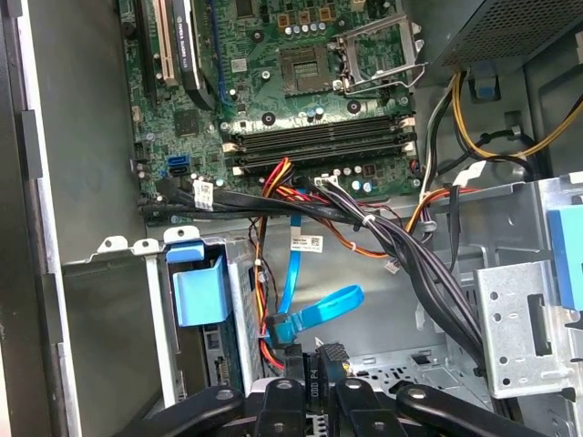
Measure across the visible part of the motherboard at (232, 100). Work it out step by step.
True span ≈ 24.6 cm
Edge pixels: (130, 100), (412, 100)
Span in pixels = 412 − 130 = 282 px
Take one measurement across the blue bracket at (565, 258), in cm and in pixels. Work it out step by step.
True span ≈ 4.5 cm
Edge pixels: (565, 207), (565, 307)
Span in pixels = 307 − 207 = 100 px
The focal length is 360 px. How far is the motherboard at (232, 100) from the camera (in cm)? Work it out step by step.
Depth = focal length × true span ÷ span in pixels = 360 × 24.6 ÷ 282 = 31.4 cm
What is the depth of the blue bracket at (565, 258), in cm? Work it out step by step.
Depth = focal length × true span ÷ span in pixels = 360 × 4.5 ÷ 100 = 16.2 cm
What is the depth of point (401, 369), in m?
0.309
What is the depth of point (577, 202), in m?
0.162
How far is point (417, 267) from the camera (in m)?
0.218
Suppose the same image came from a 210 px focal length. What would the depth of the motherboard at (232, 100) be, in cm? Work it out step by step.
Depth = focal length × true span ÷ span in pixels = 210 × 24.6 ÷ 282 = 18.3 cm
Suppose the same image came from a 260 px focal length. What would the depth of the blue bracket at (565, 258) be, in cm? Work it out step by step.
Depth = focal length × true span ÷ span in pixels = 260 × 4.5 ÷ 100 = 11.7 cm
